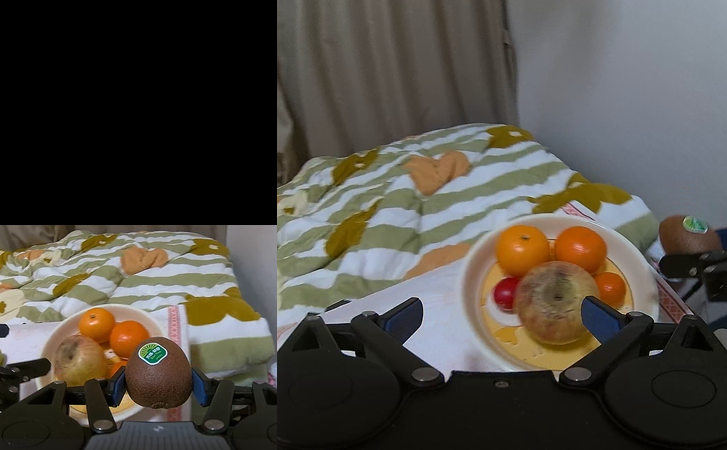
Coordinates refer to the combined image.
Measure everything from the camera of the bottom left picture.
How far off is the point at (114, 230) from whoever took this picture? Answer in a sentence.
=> Measured from the camera, the point at (114, 230) is 124.6 cm away.
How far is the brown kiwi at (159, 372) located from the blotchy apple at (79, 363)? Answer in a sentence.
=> Measured point to point, the brown kiwi at (159, 372) and the blotchy apple at (79, 363) are 12.9 cm apart.
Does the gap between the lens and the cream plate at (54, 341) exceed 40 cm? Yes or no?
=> No.
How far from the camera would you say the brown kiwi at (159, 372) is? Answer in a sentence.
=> The depth of the brown kiwi at (159, 372) is 11.5 cm.
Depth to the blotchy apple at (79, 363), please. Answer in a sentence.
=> From the viewpoint of this photo, the blotchy apple at (79, 363) is 21.4 cm away.
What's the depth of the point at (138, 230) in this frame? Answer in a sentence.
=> From the look of it, the point at (138, 230) is 121.8 cm from the camera.
